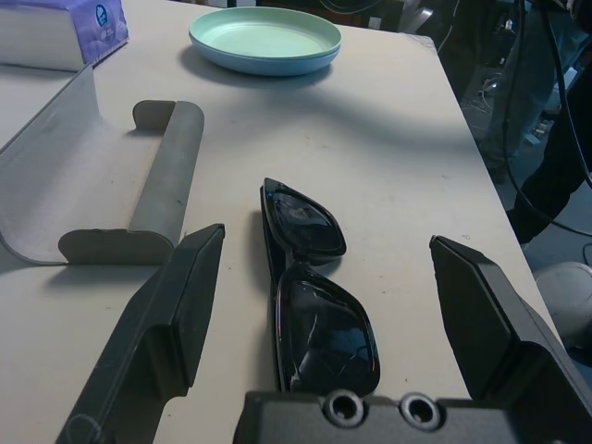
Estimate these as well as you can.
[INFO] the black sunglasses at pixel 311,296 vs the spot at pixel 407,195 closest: The black sunglasses at pixel 311,296
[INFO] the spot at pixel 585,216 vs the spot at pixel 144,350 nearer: The spot at pixel 144,350
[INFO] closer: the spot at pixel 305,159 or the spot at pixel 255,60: The spot at pixel 305,159
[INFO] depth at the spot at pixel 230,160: 12.6 in
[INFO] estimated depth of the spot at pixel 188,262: 3.8 in
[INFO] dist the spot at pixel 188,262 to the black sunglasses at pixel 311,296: 4.5 in
